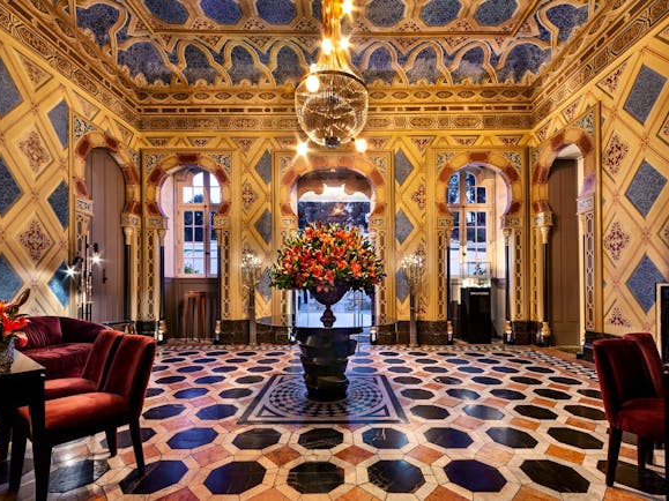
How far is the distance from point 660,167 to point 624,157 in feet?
2.06

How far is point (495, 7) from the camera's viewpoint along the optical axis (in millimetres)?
5895

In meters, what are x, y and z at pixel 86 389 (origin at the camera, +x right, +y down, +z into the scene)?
(-1.99, 1.11, 2.78)

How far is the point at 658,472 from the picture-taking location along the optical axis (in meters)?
2.60

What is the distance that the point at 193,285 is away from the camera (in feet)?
27.0

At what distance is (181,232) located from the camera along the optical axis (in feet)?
27.9

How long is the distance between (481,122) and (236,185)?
5.27 metres

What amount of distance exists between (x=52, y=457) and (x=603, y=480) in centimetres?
409

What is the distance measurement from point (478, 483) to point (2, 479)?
10.9 feet

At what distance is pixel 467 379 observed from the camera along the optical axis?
4873mm

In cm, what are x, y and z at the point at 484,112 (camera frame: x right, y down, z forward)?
(311, -287, 749)

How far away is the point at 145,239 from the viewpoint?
7.33 m

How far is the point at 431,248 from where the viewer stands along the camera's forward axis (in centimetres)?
740

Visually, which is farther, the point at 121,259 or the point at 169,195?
the point at 169,195

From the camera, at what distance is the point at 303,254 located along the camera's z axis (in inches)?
157

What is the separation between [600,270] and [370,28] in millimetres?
5420

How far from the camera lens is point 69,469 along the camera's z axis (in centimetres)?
258

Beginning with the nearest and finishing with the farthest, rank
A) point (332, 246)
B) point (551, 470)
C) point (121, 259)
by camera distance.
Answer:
point (551, 470) → point (332, 246) → point (121, 259)

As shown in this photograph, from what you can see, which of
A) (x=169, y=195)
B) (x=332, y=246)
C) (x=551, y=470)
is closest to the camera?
(x=551, y=470)

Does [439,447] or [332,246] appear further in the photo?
[332,246]

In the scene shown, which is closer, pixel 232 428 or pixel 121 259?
pixel 232 428

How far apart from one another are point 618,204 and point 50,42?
842cm

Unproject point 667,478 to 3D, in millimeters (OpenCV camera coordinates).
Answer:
(1940, 1333, 2136)
